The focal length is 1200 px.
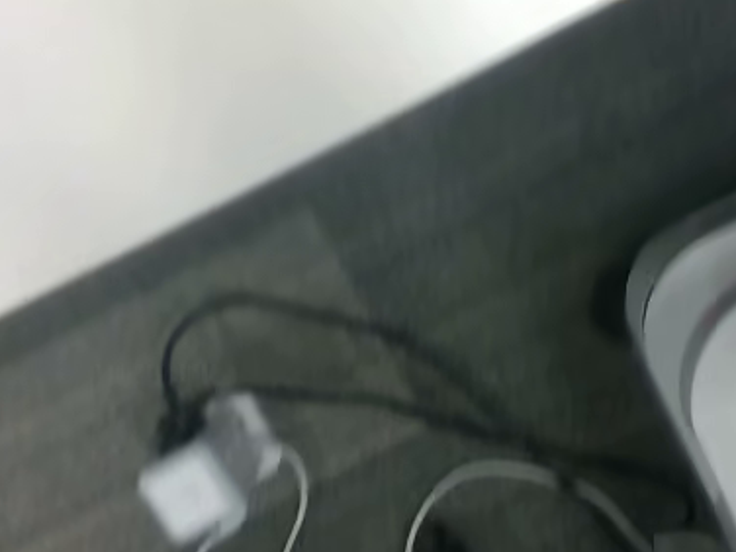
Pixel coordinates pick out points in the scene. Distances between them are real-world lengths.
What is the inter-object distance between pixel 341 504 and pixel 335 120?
0.54 metres

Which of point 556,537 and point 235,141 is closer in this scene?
point 235,141

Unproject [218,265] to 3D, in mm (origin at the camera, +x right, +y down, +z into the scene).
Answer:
(-103, -7, 846)

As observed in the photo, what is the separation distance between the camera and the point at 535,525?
2.865 feet

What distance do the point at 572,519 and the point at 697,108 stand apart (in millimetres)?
310

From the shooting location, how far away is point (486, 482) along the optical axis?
2.850 feet

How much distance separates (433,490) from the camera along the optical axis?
0.87 metres

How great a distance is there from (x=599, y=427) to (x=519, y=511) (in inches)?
3.42

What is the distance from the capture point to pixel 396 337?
85.1 centimetres

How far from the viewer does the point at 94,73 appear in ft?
1.27

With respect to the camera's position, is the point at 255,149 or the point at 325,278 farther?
the point at 325,278

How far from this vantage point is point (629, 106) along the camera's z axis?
0.82 metres

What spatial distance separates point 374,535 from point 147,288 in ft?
0.79

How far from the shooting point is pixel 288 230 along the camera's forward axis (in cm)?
84.0

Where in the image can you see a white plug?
(202,490)

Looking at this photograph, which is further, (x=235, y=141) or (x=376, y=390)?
(x=376, y=390)

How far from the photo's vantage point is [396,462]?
2.850 feet

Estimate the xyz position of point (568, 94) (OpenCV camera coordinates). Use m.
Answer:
(0.137, -0.124, 0.818)
